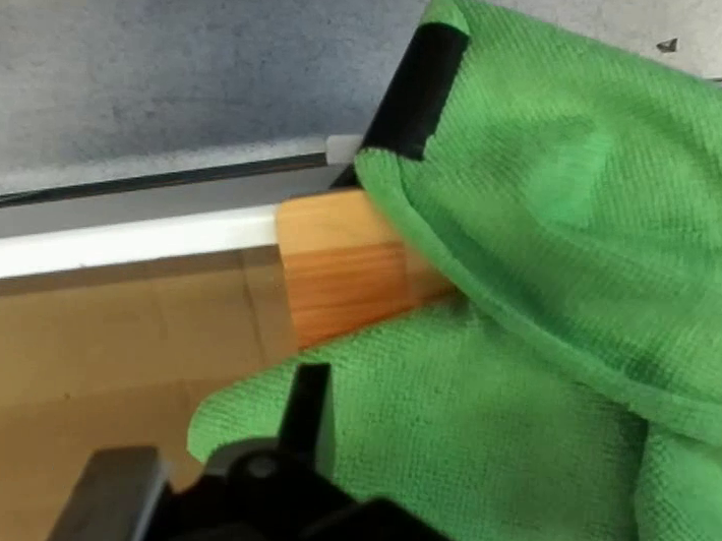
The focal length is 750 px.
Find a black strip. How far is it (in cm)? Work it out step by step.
Pixel: (416, 88)
Opposite edges: (391, 152), (451, 26)
Apparent size = sqrt((451 - 391)**2 + (152 - 26)**2) = 140 px
Real size ~ 4.5 cm
Depth = focal length * real size / apparent size = 750 * 4.5 / 140 = 24.1 cm
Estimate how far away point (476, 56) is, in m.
0.23
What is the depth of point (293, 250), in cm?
23.9
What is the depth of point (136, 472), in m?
0.11
